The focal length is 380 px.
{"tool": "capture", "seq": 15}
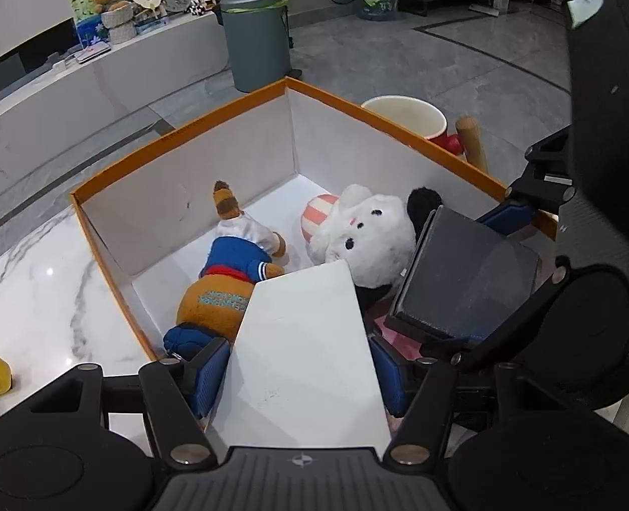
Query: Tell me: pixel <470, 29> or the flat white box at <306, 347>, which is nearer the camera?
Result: The flat white box at <306, 347>
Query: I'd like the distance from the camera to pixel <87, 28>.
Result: About 119.0 cm
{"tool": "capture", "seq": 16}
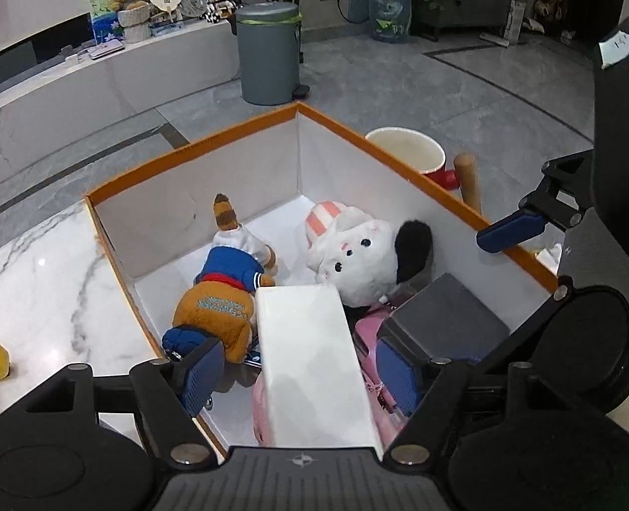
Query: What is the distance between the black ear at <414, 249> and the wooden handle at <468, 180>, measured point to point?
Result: About 12.1 cm
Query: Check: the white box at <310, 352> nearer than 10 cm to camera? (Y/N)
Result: N
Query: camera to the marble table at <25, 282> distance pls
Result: About 33.8 cm
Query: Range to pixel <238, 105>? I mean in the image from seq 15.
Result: About 29.8 cm
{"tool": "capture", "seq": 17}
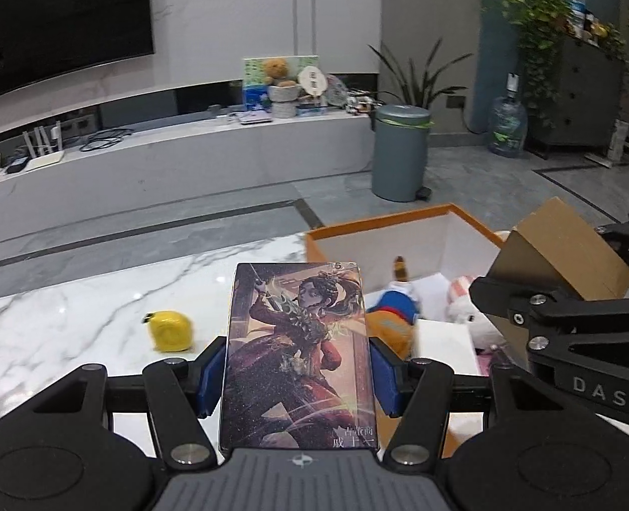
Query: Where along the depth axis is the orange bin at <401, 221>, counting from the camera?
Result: About 46.8 cm
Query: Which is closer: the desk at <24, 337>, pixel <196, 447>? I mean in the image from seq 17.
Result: Pixel <196, 447>
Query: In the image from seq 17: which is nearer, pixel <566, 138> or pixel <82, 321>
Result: Pixel <82, 321>
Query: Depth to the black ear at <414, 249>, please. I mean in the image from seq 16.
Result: About 27.1 cm
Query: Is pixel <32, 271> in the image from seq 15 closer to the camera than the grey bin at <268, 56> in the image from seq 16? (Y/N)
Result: Y
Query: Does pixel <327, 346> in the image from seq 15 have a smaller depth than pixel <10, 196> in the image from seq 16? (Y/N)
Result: Y
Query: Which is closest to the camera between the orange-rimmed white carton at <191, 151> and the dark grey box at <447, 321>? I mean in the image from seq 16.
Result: The dark grey box
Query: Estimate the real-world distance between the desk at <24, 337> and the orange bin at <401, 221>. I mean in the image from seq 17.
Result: About 55.8 cm
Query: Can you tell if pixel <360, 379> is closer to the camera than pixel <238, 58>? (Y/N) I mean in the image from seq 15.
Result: Y
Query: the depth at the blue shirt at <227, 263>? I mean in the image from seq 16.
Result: About 29.1 cm
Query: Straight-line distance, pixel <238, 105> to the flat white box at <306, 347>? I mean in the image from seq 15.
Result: About 23.9 cm
